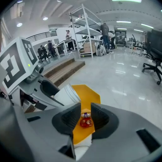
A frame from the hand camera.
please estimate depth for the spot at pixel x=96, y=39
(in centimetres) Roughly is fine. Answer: Depth: 140 cm.
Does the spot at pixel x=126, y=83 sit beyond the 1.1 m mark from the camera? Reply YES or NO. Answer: NO
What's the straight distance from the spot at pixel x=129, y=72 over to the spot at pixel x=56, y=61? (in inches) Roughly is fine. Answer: The distance is about 67 in.
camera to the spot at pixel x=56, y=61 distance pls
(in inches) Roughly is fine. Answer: Close to 48 in.
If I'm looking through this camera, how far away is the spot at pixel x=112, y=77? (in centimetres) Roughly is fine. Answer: Maybe 59 cm.
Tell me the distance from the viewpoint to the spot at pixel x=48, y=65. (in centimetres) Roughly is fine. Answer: Close to 109 cm.
